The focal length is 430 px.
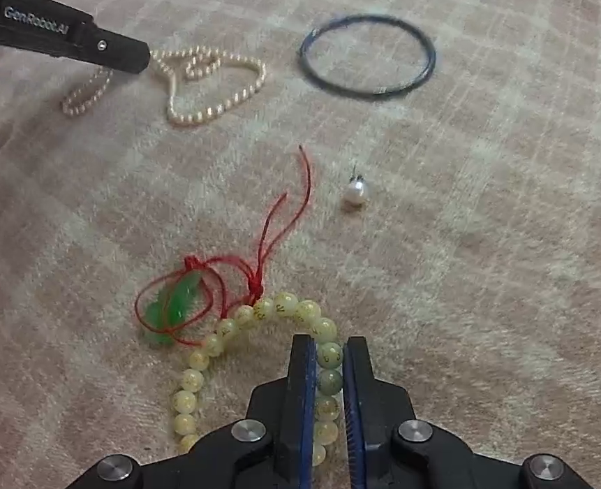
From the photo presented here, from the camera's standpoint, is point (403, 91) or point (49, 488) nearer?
point (49, 488)

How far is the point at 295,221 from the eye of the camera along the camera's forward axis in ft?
0.531

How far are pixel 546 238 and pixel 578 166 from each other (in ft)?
0.150

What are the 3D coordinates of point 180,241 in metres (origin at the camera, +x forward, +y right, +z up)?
(0.164, -0.047, 0.001)

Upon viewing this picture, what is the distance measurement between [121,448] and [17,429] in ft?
0.170

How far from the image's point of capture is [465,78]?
192 millimetres

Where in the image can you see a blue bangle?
[367, 56]

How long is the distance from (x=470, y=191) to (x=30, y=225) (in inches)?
7.79

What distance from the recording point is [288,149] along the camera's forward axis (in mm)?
179

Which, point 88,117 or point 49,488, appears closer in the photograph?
point 49,488

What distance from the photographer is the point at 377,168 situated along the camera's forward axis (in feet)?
0.557

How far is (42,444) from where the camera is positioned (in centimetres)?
13.0

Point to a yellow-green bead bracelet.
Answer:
(206,357)

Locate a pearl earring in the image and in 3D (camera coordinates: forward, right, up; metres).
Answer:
(354, 193), at (0.160, 0.020, 0.019)

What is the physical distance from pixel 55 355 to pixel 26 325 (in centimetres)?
2.3

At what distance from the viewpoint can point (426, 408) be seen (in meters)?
0.126

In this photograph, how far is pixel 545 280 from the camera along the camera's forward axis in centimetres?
14.0

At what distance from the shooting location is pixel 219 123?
0.191 m

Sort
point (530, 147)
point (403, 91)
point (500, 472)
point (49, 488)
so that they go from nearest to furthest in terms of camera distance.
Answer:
point (500, 472)
point (49, 488)
point (530, 147)
point (403, 91)

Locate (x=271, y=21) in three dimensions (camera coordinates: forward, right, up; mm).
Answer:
(229, -18, 131)
